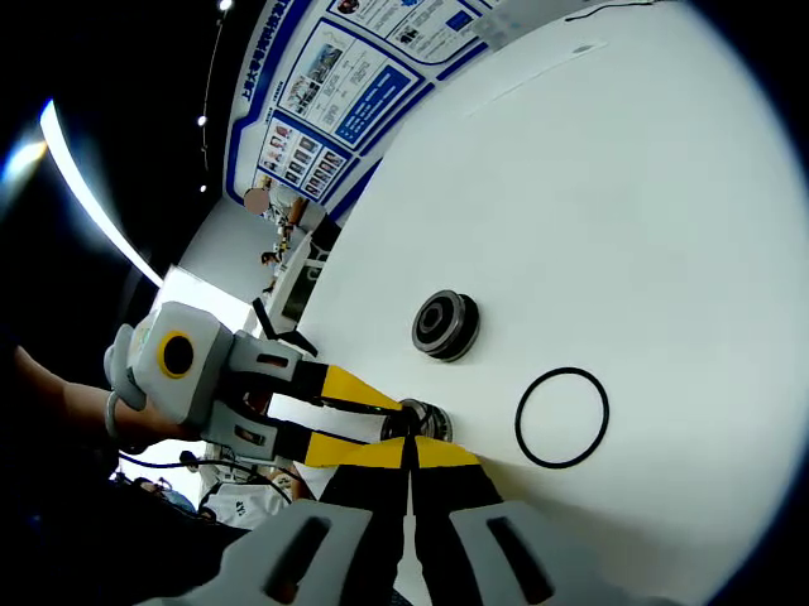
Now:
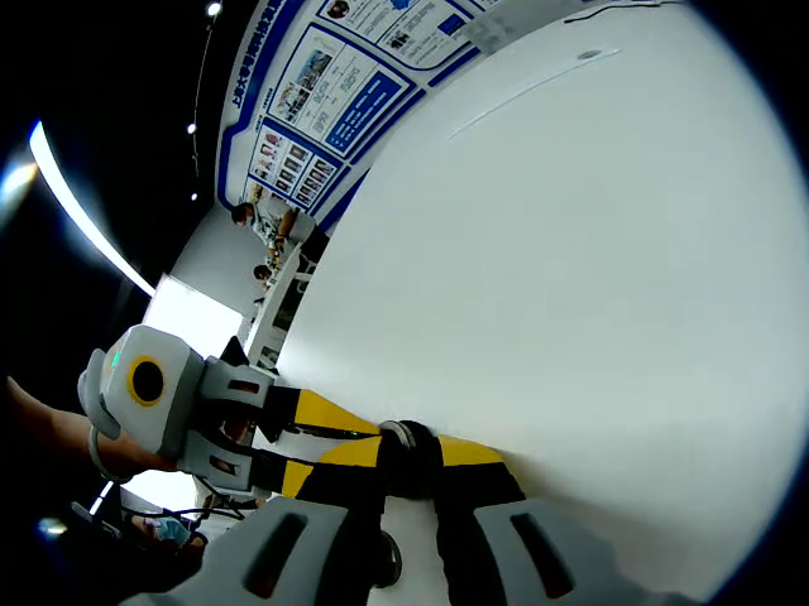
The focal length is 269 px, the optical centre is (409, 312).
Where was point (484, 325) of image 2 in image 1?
[508, 224]
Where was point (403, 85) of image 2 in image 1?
[413, 78]
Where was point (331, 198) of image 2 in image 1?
[341, 189]
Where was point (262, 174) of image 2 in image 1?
[271, 166]
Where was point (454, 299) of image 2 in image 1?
[482, 217]
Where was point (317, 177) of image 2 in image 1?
[327, 168]
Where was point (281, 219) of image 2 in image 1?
[290, 207]
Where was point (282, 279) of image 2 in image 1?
[293, 265]
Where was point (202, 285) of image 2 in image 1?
[210, 277]
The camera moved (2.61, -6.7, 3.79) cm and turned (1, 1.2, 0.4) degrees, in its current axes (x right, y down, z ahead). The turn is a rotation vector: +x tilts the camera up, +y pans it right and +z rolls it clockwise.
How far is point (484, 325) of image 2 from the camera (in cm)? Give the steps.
In image 1: (508, 224)
Lens distortion: too large to triangulate
Depth ≈ 14.0 cm
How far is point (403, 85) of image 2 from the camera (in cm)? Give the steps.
In image 1: (413, 78)
Lens distortion: too large to triangulate
Depth ≈ 150.3 cm
